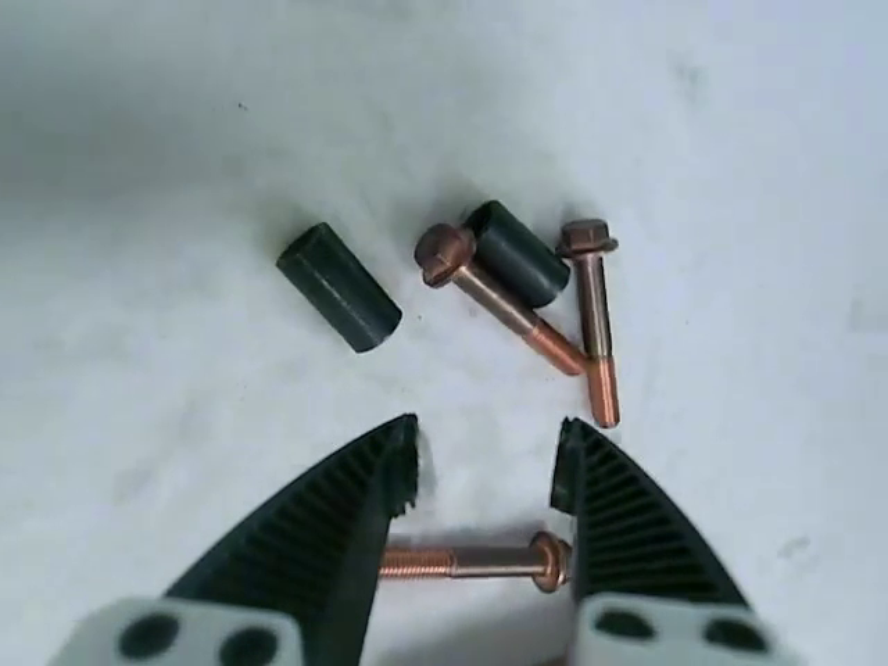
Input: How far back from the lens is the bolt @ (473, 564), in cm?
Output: Maybe 21.1cm.
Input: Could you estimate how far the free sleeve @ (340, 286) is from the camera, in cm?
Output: 16.7cm or so.
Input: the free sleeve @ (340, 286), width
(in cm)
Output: Close to 1.7cm.
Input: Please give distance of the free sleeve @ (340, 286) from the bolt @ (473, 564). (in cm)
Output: 10.7cm or so.
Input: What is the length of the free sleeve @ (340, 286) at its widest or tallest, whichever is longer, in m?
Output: It measures roughly 0.037m.
